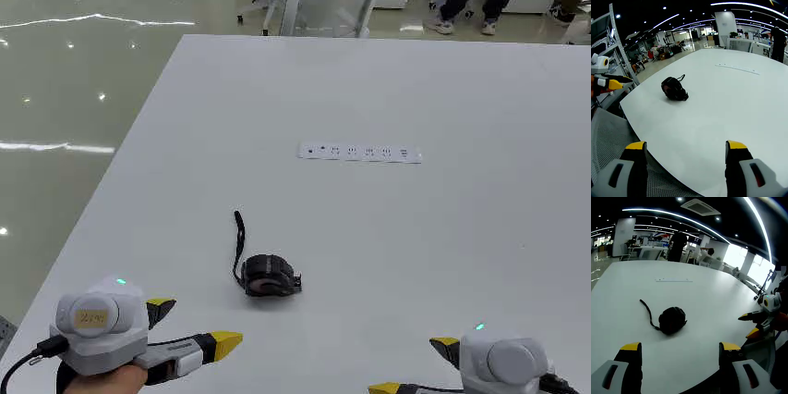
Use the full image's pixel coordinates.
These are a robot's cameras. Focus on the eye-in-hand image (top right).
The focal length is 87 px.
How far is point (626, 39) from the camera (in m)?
3.44
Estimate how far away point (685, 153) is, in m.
0.19
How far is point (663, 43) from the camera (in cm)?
490.9
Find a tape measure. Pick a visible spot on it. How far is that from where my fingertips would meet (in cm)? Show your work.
Where the fingertips would meet: pixel (689, 141), depth ≈ 12.5 cm
Tape measure: pixel (674, 88), depth ≈ 30.4 cm
Ahead = object depth − fingertip depth = 30.4 − 12.5 = 17.9 cm
Right of the fingertips ≈ -4.9 cm
Down from the fingertips ≈ -10.8 cm
Total distance = √(ahead² + right² + down²) = √(17.9² + (-4.9)² + (-10.8)²) = 21.5 cm
